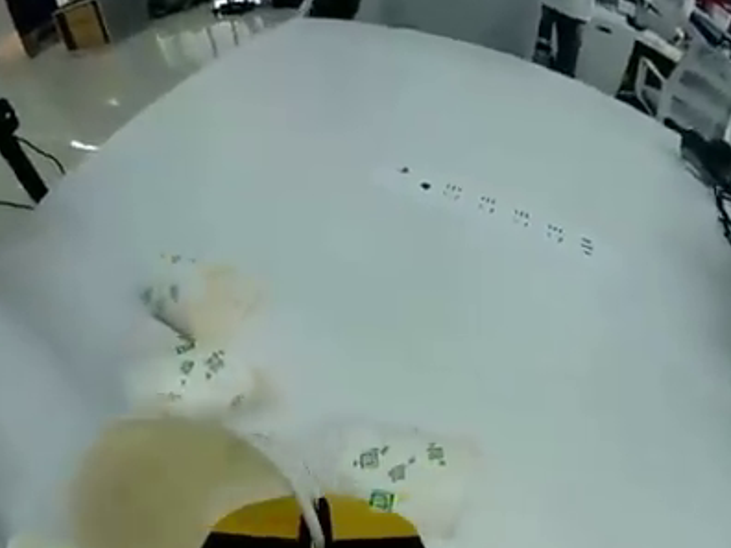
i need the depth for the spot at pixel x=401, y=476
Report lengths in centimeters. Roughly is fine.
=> 20cm
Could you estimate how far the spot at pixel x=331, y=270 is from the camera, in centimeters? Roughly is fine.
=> 36cm
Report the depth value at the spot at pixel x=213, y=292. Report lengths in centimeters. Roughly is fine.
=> 27cm
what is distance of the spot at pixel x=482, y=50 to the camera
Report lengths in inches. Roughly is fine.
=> 30in
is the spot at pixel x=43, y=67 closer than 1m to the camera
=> no
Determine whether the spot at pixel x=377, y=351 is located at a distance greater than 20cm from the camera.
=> yes
